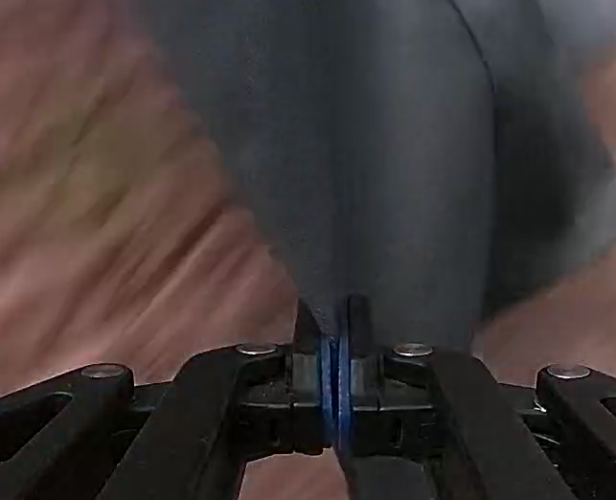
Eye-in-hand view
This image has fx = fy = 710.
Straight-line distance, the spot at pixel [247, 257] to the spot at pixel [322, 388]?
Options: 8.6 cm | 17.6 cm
8.6 cm
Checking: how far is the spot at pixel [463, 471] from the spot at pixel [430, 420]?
2.0 cm
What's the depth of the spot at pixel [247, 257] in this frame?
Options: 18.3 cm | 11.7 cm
18.3 cm
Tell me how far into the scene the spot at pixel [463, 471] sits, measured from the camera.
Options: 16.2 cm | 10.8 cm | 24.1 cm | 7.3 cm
7.3 cm
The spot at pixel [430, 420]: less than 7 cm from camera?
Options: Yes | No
No
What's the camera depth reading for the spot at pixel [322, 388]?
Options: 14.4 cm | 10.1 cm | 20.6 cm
10.1 cm
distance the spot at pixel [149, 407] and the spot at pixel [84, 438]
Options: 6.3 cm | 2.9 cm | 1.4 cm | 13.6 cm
1.4 cm
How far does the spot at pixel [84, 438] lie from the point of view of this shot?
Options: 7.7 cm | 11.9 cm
7.7 cm
